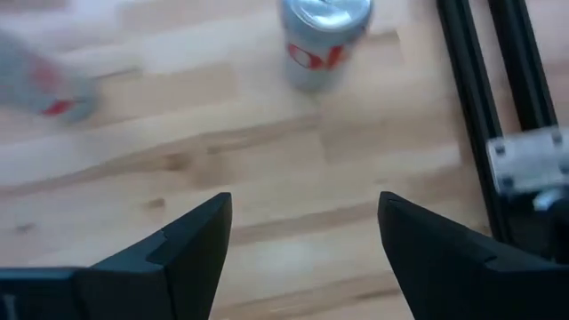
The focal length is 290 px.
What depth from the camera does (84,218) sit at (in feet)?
1.017

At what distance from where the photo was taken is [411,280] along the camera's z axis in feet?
0.282

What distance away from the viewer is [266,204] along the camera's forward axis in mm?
306

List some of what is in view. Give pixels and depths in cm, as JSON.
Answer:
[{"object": "black frame rail", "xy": [481, 98], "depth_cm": 28.9}]

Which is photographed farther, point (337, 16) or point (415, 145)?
point (415, 145)

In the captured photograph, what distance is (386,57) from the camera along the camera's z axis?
314 mm

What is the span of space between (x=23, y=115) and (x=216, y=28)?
23.5 cm

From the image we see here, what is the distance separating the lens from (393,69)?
31.3 centimetres

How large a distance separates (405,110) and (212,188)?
8.76 inches

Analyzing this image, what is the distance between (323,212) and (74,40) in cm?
33.6

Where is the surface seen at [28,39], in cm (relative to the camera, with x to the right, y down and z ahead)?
(-28.6, -13.6, 32.4)

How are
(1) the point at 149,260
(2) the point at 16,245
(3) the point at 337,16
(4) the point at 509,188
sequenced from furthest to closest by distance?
1. (2) the point at 16,245
2. (4) the point at 509,188
3. (3) the point at 337,16
4. (1) the point at 149,260

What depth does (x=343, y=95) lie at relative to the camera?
1.024 ft

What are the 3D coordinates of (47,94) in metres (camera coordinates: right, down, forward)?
(-0.207, -0.058, 0.254)

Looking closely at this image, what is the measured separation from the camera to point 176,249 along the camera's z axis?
6.6 centimetres

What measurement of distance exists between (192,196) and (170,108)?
0.099 m

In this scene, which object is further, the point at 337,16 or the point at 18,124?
the point at 18,124

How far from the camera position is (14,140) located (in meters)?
0.318
